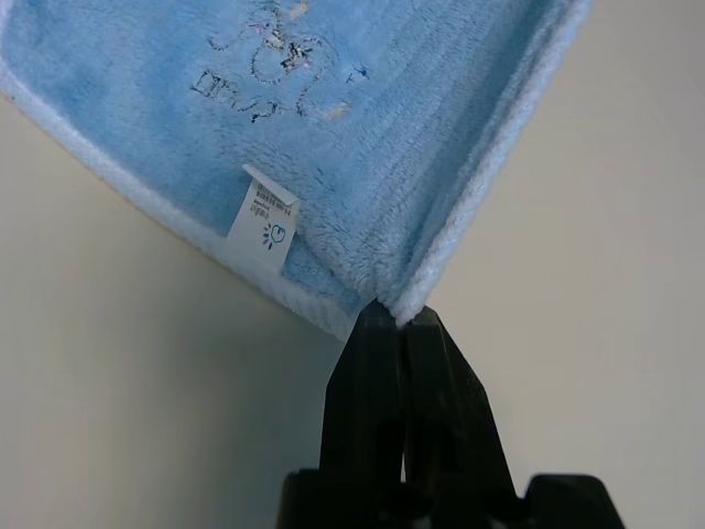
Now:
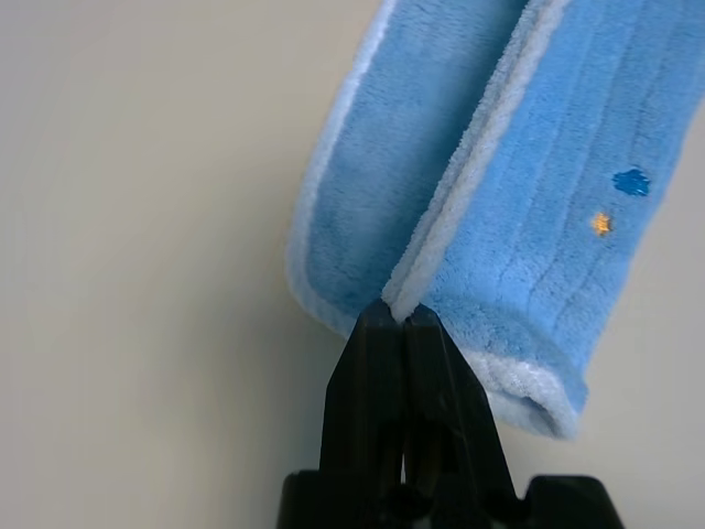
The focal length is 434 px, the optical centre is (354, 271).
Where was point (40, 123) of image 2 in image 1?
out of view
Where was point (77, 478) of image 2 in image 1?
out of view
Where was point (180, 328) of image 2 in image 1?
out of view
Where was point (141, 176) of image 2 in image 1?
out of view
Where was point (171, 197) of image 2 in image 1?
out of view
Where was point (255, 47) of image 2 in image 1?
out of view
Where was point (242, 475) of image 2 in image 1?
[33, 320]
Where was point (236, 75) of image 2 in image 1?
out of view
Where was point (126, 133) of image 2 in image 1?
out of view
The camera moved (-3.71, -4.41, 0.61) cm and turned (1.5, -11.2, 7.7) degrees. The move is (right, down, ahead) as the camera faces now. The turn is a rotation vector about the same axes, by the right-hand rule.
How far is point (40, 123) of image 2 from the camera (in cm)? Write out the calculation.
In image 1: out of view, so can't triangulate
Depth by eye ≈ 19.6 cm
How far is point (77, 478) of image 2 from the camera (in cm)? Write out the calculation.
In image 1: out of view, so can't triangulate
Depth by eye ≈ 17.6 cm
